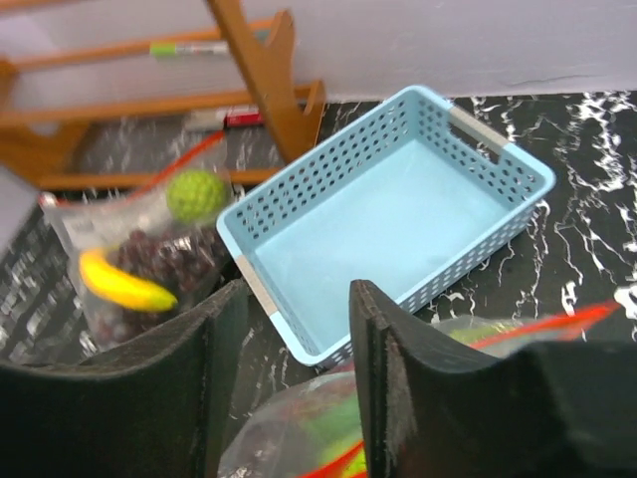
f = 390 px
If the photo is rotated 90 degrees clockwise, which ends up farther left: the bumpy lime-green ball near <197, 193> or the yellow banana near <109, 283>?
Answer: The yellow banana
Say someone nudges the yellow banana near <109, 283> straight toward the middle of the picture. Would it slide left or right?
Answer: Right
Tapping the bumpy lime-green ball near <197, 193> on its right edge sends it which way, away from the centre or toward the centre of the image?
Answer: Away from the centre
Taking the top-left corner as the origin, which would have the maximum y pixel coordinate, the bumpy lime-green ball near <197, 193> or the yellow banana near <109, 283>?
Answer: The yellow banana
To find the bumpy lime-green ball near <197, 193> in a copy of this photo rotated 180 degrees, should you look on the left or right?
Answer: Right
